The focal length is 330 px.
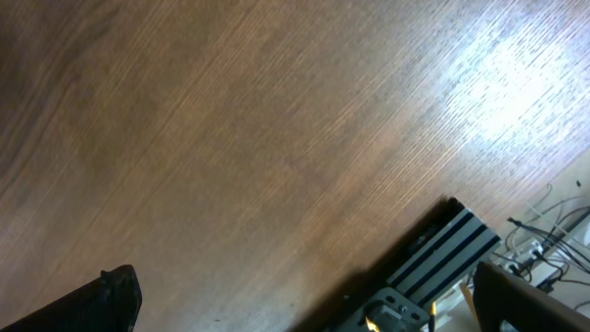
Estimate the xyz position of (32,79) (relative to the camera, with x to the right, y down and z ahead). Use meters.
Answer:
(-0.211, -0.070, 0.265)

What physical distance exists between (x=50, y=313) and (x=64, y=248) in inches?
12.30

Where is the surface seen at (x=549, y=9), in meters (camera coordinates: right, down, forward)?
(0.197, -0.121, 0.250)

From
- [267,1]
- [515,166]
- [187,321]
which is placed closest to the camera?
[267,1]

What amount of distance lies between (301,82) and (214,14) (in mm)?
83

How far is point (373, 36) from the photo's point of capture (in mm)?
256

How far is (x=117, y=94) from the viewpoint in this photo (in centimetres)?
27.0

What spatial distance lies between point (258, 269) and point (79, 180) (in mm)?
184

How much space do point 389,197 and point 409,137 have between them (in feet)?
0.193

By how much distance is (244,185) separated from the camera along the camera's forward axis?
0.984ft

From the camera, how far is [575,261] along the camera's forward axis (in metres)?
1.057

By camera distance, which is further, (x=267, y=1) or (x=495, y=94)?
(x=495, y=94)

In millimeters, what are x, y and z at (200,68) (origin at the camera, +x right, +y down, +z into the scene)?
(-75, -77, 264)

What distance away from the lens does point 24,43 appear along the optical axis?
0.255 m

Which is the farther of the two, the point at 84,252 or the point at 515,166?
the point at 84,252

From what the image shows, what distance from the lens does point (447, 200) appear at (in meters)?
0.308

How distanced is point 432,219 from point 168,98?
0.856ft

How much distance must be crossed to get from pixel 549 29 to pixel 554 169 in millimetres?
124

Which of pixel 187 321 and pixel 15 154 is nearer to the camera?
pixel 15 154

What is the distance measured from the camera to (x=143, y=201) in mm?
305

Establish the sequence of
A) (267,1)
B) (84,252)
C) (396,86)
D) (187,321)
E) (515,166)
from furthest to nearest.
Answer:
(187,321)
(84,252)
(515,166)
(396,86)
(267,1)

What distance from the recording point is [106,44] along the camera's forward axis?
25.6 cm

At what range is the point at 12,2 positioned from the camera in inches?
9.65
